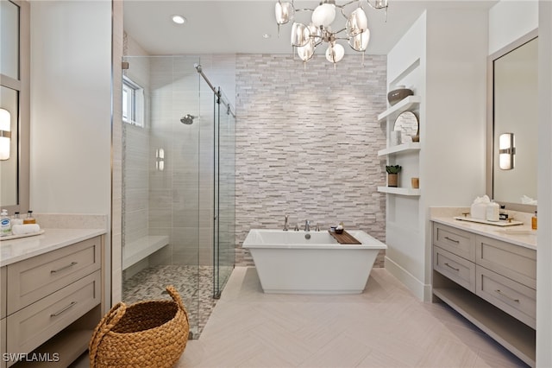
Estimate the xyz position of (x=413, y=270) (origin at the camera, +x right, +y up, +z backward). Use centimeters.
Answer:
(151, -95, -290)

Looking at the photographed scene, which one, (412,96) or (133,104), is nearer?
(133,104)

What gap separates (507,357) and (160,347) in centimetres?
228

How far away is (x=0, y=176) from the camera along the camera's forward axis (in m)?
1.69

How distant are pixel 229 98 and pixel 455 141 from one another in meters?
2.71

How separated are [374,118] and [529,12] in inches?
67.0

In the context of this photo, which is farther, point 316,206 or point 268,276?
point 316,206

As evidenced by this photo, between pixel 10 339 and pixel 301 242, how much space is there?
2734 mm

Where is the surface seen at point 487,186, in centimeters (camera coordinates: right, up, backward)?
(212, -2, -264)

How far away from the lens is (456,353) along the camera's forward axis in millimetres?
1843

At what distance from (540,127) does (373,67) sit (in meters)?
3.28

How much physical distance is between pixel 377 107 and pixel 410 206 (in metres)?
1.44

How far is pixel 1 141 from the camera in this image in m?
1.69

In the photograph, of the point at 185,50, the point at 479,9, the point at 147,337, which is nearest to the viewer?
the point at 147,337

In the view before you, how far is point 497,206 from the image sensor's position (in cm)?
228

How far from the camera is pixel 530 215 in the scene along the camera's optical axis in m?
2.20

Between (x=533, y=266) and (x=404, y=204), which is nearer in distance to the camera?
(x=533, y=266)

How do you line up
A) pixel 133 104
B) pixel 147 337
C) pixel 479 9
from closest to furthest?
pixel 147 337 < pixel 133 104 < pixel 479 9

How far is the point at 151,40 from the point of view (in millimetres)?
3191

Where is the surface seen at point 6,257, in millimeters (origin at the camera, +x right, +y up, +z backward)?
(-1205, -330, -1182)

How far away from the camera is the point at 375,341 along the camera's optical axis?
1.97 meters

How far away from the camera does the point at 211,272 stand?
2619mm

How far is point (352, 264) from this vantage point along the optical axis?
108 inches
